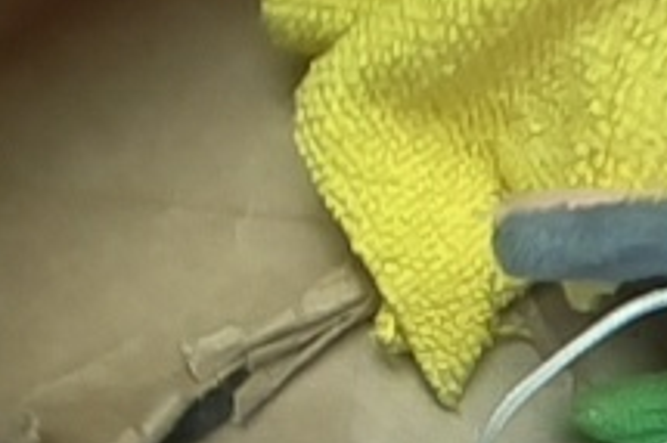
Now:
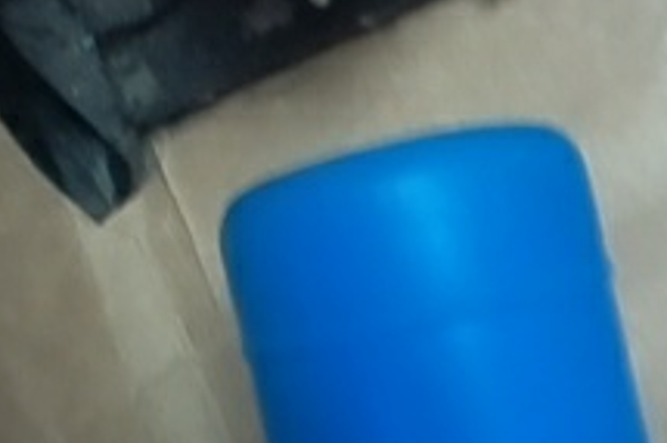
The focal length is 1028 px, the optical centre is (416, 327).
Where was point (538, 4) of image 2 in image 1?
[272, 422]
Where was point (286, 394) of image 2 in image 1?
out of view
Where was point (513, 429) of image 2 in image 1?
out of view
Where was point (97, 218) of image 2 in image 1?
out of view
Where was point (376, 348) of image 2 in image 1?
out of view
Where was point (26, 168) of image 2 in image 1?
out of view
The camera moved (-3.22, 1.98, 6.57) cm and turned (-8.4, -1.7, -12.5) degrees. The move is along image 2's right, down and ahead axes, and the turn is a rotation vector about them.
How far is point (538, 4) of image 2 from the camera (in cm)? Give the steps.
In image 1: (272, 422)
Lens distortion: small
Corrected for the turn = (272, 422) rotated by (8.4, 1.7, 12.5) degrees = (302, 242)
Disparity in y = 242 - 4 = 238 px
Pixels from centre = 242 - 327 = -85 px
Depth = (focal length * move down - pixels from centre * move ahead) / disparity = (1028 * 1.98 - (-85) * 6.57) / 238 = (2035.44 - (-558.45)) / 238 = 2593.89 / 238 = 10.9 cm
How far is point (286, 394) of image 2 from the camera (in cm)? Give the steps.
In image 1: out of view, so can't triangulate
Estimated depth ≈ 8.6 cm
